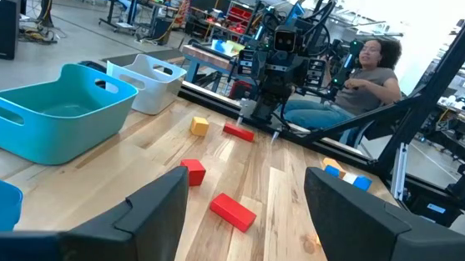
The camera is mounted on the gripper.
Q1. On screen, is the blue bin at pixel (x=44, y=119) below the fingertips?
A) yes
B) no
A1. B)

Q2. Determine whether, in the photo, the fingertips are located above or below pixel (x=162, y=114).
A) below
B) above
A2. A)

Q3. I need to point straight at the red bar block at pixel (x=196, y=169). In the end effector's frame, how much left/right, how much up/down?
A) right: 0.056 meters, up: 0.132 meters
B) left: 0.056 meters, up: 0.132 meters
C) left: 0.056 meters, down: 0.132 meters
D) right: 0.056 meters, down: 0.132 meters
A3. C)

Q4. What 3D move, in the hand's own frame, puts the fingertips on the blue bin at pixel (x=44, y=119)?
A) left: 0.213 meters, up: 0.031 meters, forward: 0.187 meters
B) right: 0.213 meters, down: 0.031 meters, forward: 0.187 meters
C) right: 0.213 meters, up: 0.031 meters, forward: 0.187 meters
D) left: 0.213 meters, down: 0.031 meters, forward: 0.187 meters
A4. D)

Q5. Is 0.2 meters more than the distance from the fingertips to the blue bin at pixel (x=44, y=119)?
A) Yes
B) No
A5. B)

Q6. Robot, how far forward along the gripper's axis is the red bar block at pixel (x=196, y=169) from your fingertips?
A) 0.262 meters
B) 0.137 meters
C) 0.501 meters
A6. A)

